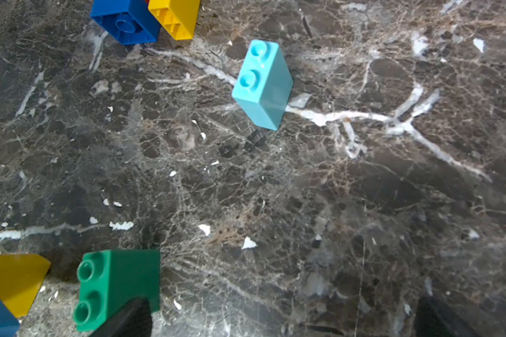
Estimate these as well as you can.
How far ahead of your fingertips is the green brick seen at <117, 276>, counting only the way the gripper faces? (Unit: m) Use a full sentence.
Along where the gripper points, the separation between its tips and the green brick seen at <117, 276> is 0.035 m.
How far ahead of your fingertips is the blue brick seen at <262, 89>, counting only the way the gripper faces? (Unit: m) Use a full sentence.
Along where the gripper points, the separation between its tips and the blue brick seen at <262, 89> is 0.076 m.
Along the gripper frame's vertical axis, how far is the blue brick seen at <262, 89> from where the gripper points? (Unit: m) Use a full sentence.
The up/down offset of the blue brick seen at <262, 89> from the tool axis, in the end effector's frame, is 0.046 m up.
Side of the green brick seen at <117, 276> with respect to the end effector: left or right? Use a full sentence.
For alignment with the green brick seen at <117, 276>, the direction of travel is left.
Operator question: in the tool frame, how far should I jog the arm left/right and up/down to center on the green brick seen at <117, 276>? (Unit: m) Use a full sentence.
The in-plane displacement from the gripper axis to the green brick seen at <117, 276> amounts to 0.078 m left and 0.028 m down.
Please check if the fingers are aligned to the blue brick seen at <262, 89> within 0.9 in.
no
